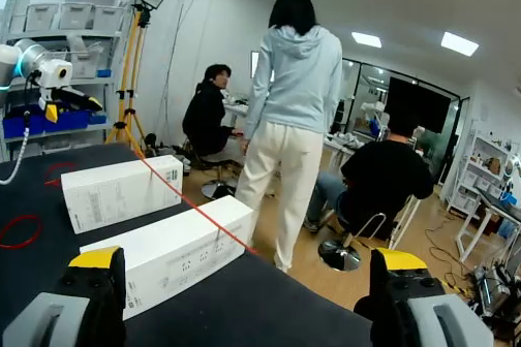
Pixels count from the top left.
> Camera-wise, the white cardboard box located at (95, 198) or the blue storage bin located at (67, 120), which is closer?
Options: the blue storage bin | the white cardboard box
the white cardboard box
